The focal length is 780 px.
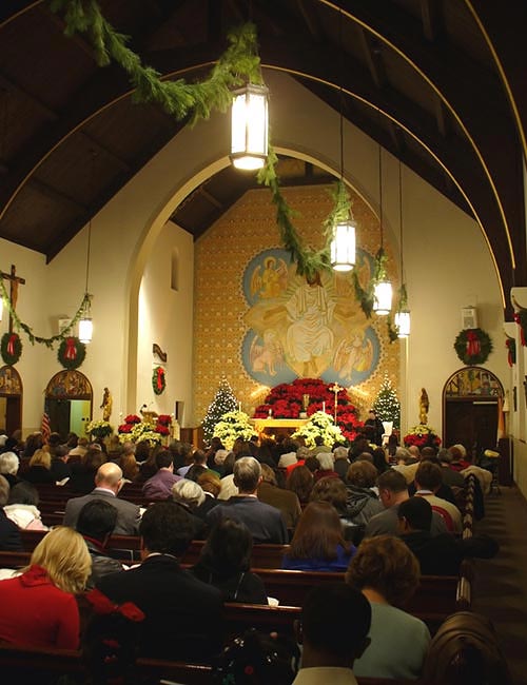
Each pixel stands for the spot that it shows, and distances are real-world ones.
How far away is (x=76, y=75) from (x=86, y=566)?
14.0 metres

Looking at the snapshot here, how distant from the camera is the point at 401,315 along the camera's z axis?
15.1 metres

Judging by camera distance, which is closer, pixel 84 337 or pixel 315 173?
pixel 84 337

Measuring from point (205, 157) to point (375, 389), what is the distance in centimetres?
739

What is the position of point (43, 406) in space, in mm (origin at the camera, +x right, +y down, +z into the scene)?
(-5370, 1558, 19141)

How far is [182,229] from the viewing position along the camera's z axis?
73.1ft

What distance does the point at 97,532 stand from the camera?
393cm

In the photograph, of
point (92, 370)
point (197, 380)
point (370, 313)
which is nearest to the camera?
point (370, 313)

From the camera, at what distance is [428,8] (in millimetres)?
9047

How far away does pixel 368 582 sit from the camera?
8.87 ft

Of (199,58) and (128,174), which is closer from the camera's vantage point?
(199,58)

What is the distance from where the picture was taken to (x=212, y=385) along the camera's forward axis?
22.5 metres

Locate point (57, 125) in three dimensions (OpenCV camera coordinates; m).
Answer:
(-4.09, -4.30, 15.55)

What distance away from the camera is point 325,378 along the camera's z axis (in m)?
21.2

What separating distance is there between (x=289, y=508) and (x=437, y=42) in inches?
245

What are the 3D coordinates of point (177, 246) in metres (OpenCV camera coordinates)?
(-2.41, -2.71, 21.98)

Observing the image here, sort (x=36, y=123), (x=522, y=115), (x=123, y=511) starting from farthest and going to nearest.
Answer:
(x=36, y=123) → (x=123, y=511) → (x=522, y=115)

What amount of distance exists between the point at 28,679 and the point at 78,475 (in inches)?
217

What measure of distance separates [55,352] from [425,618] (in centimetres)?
1703

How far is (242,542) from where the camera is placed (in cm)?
325

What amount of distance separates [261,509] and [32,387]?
14.6 meters

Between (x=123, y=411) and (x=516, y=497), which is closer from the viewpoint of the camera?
(x=516, y=497)

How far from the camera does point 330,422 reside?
43.1ft
